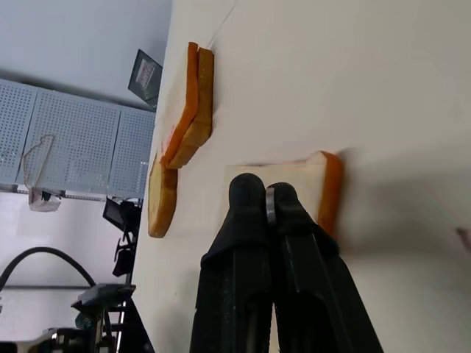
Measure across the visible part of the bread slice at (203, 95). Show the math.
True size ≈ 12.9 cm
Edges: (185, 164), (214, 57)
Size in pixels = √((214 − 185)² + (164 − 57)²) = 111 px
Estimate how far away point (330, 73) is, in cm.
14.3
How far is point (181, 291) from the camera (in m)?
0.306
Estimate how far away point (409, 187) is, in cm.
9.7
